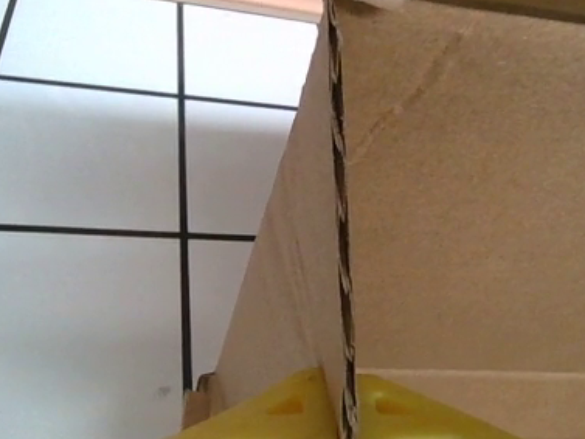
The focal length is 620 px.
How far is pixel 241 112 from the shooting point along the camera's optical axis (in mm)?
359

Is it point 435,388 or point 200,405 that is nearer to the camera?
point 435,388

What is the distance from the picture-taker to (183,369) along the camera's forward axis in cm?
25.2

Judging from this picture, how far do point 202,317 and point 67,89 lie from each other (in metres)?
0.16

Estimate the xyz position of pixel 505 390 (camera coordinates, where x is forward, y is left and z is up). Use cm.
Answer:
(22.1, -7.7, -6.2)

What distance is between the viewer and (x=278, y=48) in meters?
0.41

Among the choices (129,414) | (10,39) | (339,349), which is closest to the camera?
(339,349)

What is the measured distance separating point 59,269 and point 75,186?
4.7cm

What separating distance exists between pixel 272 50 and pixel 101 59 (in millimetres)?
110

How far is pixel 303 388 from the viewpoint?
87 mm

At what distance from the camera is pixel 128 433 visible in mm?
232

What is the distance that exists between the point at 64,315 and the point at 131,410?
0.160 ft

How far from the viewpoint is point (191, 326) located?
265mm

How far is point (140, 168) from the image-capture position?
313mm

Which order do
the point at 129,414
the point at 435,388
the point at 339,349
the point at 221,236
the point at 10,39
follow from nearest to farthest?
the point at 339,349, the point at 435,388, the point at 129,414, the point at 221,236, the point at 10,39

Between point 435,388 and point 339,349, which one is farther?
point 435,388

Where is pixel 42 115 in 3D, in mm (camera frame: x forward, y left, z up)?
(319, 128, 54)

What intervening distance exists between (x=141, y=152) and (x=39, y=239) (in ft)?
0.23

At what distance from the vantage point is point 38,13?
372mm

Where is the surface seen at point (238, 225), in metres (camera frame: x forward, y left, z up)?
(0.305, 0.026, -0.003)

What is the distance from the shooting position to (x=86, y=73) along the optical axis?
0.35 m

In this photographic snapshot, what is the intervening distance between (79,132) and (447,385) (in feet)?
0.72
